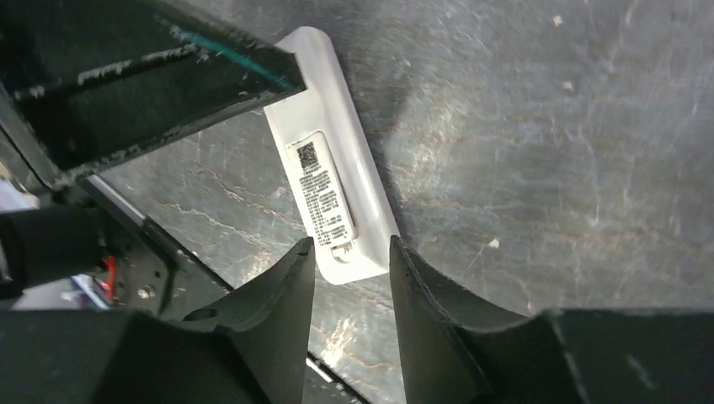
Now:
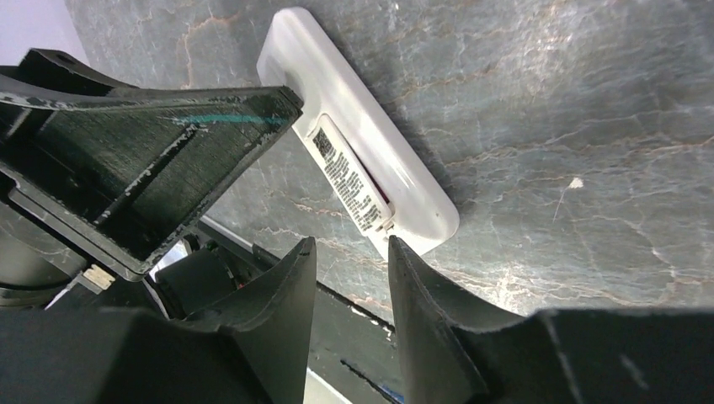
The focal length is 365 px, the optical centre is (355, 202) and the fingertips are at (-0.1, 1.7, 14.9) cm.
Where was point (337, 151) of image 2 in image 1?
[321, 168]
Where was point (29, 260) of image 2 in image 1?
out of view
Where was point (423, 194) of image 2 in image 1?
[384, 225]
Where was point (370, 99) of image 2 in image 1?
[359, 127]
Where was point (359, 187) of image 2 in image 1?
[333, 206]
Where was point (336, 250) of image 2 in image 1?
[254, 247]
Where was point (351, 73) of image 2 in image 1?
[349, 98]
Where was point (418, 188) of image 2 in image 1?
[381, 218]
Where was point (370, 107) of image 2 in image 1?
[359, 134]
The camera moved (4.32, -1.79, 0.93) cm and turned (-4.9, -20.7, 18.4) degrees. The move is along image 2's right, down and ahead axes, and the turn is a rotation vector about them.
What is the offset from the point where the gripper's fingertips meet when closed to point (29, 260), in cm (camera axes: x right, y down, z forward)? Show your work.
Match in image 1: out of view, so can't triangulate
Depth by eye ≈ 14.4 cm
Right of the camera = (x − centre x) × depth ÷ focal length = (29 − 355) × 14.4 ÷ 365 = -12.9 cm
Down from the camera = (y − centre y) × depth ÷ focal length = (260 − 202) × 14.4 ÷ 365 = 2.3 cm
From the fingertips = (right, down, depth) − fingertips = (-12.9, 2.3, 14.4) − (-0.1, 1.7, 14.9) = (-12.8, 0.6, -0.5) cm
Between the fingers? no
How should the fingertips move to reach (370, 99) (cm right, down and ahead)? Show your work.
Match in image 1: (359, 127)
Lens distortion: small
Corrected for the turn = (359, 127) rotated by (4.9, 20.7, -18.4) degrees = (464, 69)
Parallax in x = 464 − 370 = 94 px
Pixels from centre = 464 − 355 = 109 px
Depth = (focal length × move right − pixels from centre × move ahead) ÷ parallax = (365 × 4.32 − 109 × 0.93) ÷ 94 = (1576.8 − 101.37) ÷ 94 = 1475.43 ÷ 94 = 15.7 cm
Right of the camera = (x − centre x) × depth ÷ focal length = (370 − 355) × 15.7 ÷ 365 = 0.6 cm
Down from the camera = (y − centre y) × depth ÷ focal length = (99 − 202) × 15.7 ÷ 365 = -4.4 cm
From the fingertips = (right, down, depth) − fingertips = (0.6, -4.4, 15.7) − (-0.1, 1.7, 14.9) = (0.7, -6.1, 0.8) cm
Between the fingers? no
